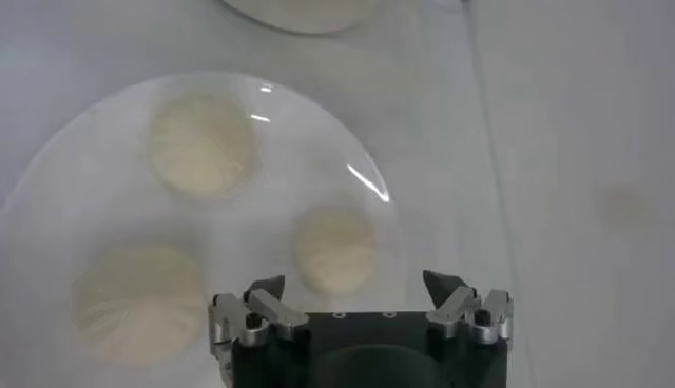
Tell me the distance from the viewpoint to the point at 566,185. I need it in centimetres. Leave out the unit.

43.4

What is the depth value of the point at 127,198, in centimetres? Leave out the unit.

25.4

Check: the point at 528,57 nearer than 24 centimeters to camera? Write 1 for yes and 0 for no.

0

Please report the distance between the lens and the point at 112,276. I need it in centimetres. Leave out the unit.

24.1

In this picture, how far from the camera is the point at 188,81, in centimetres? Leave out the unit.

27.4

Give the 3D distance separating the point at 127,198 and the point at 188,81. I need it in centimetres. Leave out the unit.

10.2

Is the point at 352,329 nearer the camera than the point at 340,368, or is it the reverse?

point at 340,368

